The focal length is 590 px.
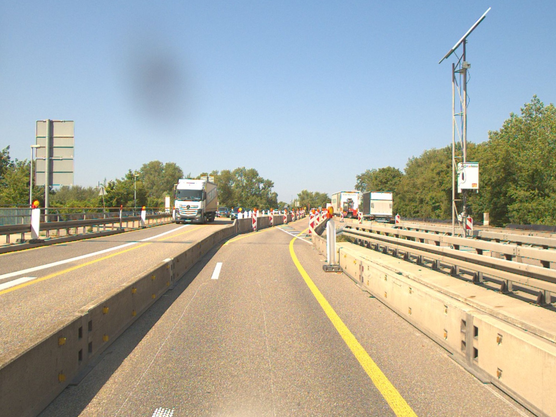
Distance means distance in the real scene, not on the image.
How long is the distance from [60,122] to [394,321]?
33.0 meters

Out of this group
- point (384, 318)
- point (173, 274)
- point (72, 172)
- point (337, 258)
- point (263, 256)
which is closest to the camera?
point (384, 318)

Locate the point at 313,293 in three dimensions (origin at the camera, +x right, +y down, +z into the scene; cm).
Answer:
(64, 146, 1077)

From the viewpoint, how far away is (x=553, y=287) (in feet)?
27.8

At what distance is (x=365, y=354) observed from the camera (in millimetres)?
6282

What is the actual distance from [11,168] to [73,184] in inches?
641

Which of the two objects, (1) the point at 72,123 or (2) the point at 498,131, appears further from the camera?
(2) the point at 498,131

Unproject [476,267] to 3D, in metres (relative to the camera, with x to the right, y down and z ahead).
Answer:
(3.75, 1.08, 11.34)

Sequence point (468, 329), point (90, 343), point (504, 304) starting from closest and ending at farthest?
point (90, 343) → point (468, 329) → point (504, 304)

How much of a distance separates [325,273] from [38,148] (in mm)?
25720

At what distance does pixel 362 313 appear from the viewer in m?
8.84

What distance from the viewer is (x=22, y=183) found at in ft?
129

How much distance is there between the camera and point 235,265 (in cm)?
1571

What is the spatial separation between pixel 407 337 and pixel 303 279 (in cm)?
585

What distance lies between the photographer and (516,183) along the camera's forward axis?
198 feet

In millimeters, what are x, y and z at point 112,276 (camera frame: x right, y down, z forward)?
(-3596, 1416, 12848)

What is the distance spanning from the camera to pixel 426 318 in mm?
7485

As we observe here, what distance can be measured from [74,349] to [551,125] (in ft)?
205

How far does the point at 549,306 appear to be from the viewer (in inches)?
351

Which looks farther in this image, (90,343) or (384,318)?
(384,318)

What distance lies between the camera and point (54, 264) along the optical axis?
1508 centimetres

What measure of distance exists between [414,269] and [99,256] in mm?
9178

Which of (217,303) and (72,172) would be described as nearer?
(217,303)
